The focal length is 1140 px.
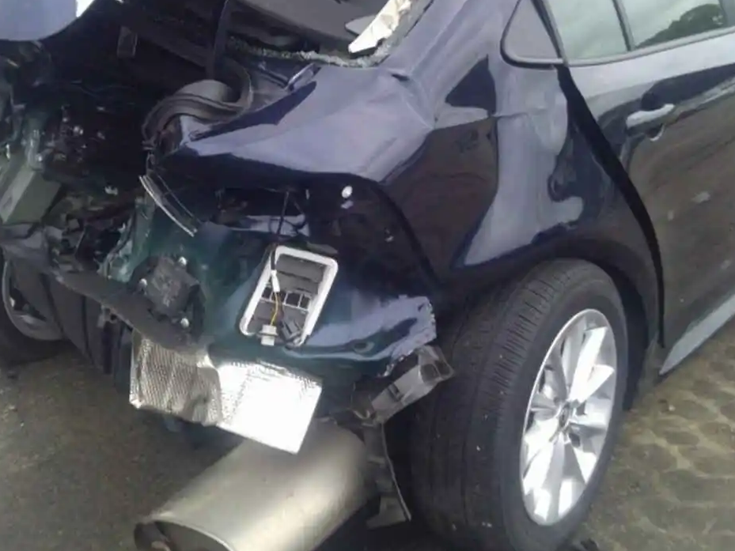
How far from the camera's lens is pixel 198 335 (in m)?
2.50

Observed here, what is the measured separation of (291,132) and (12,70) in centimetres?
81

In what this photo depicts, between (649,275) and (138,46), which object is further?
(649,275)

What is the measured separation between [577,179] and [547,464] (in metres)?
0.74

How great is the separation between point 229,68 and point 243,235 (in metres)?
0.42

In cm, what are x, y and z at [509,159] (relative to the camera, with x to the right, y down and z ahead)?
(33, -27, 269)

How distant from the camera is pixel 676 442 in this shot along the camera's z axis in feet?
12.0

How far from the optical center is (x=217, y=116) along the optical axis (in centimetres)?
241

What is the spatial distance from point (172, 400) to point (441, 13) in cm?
109

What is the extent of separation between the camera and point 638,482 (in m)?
3.47

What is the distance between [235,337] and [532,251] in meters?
0.77

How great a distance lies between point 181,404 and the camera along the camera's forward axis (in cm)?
257

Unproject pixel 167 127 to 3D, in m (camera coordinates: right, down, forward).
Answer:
(-0.43, -0.32, 2.40)

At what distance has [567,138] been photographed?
9.38ft

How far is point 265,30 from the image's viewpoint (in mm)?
2712

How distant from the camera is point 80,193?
3.00 metres

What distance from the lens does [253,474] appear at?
262 centimetres

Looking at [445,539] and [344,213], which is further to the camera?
[445,539]

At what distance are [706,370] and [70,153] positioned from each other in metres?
2.39

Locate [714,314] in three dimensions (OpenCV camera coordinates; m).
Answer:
(1.11, 0.12, 3.77)

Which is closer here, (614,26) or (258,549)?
(258,549)
